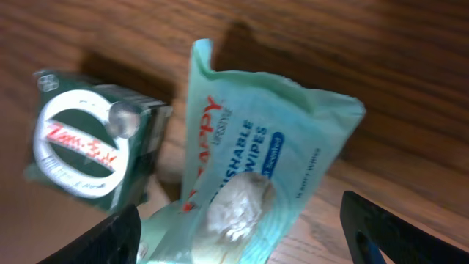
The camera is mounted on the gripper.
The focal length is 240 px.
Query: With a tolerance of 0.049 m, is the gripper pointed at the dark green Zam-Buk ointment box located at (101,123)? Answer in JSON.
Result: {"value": false}
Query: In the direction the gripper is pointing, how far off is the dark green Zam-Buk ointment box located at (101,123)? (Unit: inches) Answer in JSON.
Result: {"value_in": 1.3}
